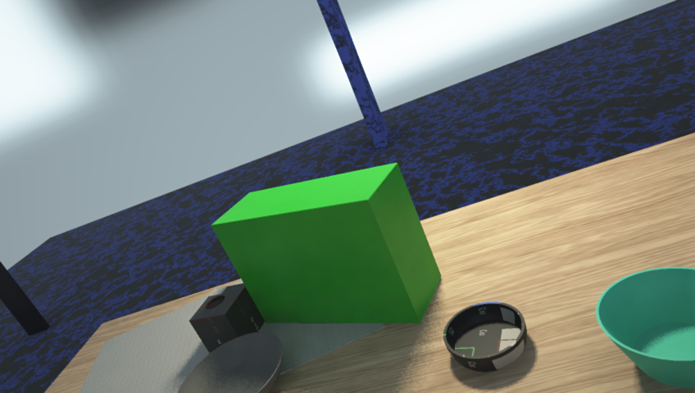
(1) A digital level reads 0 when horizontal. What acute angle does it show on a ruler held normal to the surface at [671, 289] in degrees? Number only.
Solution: 23
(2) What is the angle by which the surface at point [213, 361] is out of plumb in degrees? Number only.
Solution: 37
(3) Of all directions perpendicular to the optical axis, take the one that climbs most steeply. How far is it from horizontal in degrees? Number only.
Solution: 70
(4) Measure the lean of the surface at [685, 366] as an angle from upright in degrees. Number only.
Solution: 22
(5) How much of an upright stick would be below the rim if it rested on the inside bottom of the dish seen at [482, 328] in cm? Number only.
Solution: 1.8
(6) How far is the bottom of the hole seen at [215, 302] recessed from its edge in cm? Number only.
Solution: 0.5
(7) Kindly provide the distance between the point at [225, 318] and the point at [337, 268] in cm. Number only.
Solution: 16.5
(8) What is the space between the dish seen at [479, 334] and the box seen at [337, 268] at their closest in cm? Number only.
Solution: 4.9
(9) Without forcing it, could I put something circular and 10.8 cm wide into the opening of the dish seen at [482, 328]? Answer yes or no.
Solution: No.
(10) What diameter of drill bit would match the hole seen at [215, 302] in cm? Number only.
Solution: 2.7
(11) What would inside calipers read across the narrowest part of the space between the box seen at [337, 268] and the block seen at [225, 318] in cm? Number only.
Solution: 0.5
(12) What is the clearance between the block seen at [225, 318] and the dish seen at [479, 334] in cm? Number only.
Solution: 27.1
